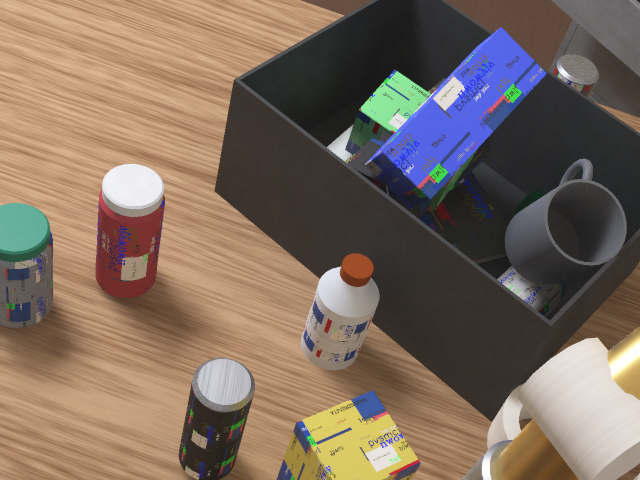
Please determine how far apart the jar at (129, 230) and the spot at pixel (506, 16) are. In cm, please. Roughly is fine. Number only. 180
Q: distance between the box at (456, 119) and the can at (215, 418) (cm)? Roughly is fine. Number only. 39
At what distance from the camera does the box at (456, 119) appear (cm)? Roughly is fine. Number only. 104
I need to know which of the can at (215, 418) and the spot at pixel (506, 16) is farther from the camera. spot at pixel (506, 16)
